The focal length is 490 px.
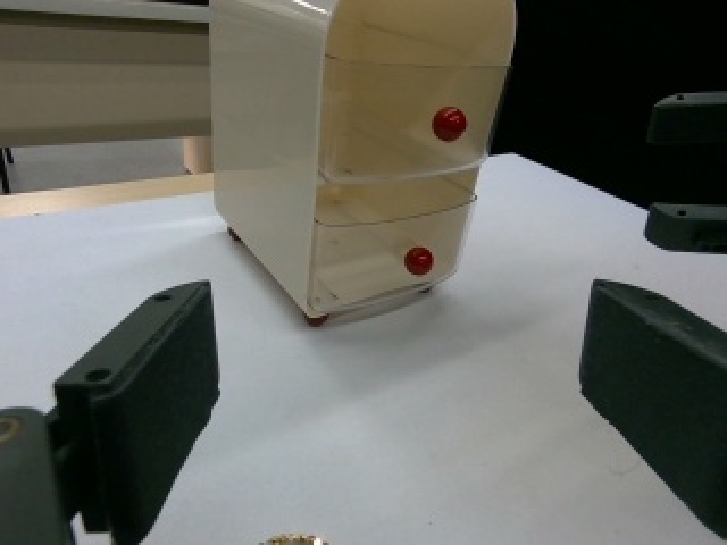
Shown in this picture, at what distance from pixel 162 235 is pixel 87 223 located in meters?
0.062

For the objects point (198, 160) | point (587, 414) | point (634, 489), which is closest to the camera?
point (634, 489)

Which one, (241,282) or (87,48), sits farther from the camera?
(87,48)

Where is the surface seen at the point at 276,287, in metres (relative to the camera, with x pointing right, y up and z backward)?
(-0.062, -0.011, -0.353)

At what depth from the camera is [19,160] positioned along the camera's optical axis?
2.083 metres

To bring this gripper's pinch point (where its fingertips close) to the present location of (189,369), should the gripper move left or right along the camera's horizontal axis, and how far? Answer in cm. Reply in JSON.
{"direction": "left", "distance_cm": 3.9}

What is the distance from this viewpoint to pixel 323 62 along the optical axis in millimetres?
221

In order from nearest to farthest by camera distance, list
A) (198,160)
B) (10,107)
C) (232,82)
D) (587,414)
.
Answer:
(587,414) → (232,82) → (10,107) → (198,160)

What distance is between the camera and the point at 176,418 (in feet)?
0.262

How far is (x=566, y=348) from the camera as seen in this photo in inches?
13.24

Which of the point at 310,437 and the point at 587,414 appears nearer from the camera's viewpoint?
the point at 310,437

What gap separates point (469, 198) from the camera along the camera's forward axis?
31.5cm

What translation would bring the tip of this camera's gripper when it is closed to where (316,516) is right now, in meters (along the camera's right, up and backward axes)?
(-0.029, -0.097, -0.096)

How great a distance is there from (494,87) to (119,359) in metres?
0.269

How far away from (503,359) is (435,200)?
11.1cm

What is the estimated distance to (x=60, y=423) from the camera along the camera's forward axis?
6.5 centimetres

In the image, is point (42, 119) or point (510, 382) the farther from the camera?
point (42, 119)

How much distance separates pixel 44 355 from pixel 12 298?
0.064 m

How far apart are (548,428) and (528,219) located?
303 mm

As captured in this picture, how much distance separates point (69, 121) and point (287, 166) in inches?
56.02

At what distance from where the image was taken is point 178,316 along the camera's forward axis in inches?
3.27

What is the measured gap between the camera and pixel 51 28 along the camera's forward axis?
1273 mm

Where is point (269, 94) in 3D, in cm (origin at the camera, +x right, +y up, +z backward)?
(-5.2, 9.8, -27.1)

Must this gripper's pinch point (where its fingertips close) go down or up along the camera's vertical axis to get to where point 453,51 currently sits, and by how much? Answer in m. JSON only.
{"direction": "up", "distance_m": 0.146}

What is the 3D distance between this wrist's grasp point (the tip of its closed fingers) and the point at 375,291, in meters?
0.199

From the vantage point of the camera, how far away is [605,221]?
1.797 ft

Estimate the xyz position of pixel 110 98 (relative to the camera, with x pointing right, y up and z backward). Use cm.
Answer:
(-73.5, 50.5, -142.1)
